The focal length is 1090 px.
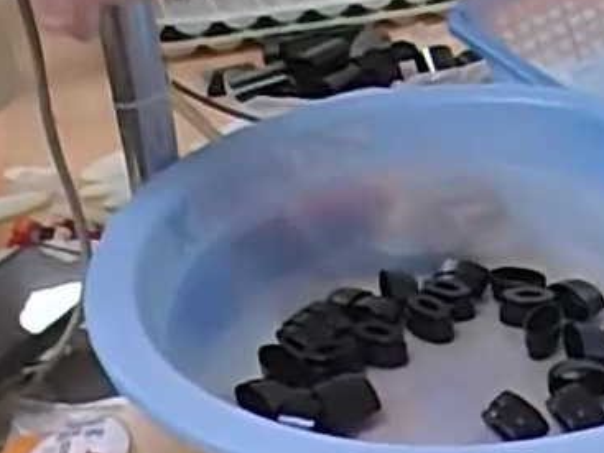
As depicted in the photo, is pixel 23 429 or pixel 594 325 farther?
pixel 594 325

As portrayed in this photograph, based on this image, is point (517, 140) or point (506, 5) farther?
point (506, 5)

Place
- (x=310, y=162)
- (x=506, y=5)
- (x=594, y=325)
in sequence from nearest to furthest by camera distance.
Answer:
(x=594, y=325) < (x=310, y=162) < (x=506, y=5)

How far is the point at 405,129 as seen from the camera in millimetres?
693

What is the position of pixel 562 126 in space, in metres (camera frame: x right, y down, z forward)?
(0.160, -0.062, 0.661)

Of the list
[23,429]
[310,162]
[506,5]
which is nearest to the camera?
[23,429]

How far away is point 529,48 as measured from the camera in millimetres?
976

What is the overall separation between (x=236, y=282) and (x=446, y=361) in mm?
133

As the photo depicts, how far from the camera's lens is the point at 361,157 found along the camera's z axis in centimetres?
70.7

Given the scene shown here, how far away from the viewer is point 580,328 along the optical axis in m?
0.621

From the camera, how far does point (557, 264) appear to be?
672mm

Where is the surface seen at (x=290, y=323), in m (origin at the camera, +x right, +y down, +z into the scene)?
(-0.006, 0.057, 0.642)

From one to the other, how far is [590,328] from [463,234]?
0.445 ft

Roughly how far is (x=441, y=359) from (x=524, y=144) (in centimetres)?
15.1

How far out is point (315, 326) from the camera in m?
0.633

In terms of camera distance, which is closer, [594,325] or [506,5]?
[594,325]

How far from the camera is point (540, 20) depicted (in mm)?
949

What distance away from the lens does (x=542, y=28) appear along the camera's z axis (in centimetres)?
95.8

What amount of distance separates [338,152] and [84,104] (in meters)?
0.396

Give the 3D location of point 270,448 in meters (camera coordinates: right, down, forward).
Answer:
(-0.011, 0.081, 0.400)

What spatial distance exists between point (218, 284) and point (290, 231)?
6.5cm

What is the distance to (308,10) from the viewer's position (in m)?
1.140

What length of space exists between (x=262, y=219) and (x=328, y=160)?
6.1cm
